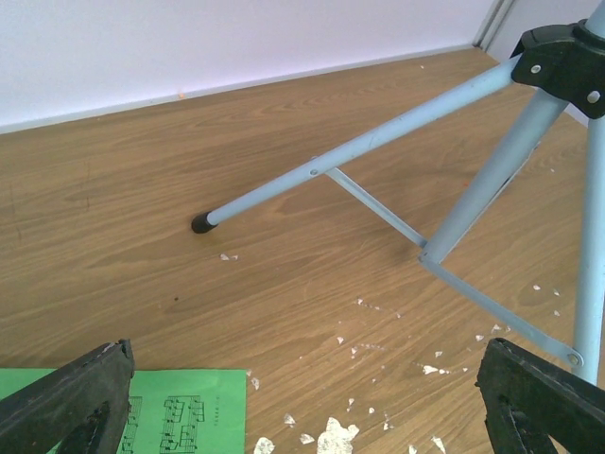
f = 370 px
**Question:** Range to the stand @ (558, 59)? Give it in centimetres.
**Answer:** 18.6

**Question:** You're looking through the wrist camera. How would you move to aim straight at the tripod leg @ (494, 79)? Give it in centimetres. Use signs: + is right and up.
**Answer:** [+10.6, +6.0]

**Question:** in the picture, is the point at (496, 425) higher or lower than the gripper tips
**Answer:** lower

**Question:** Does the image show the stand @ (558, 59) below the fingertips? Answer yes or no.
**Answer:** no

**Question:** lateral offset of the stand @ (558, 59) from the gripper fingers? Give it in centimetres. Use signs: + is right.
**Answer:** +13.0

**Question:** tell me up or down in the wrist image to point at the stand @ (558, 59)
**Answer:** up

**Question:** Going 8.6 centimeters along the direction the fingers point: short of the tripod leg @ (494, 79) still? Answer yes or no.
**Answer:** yes

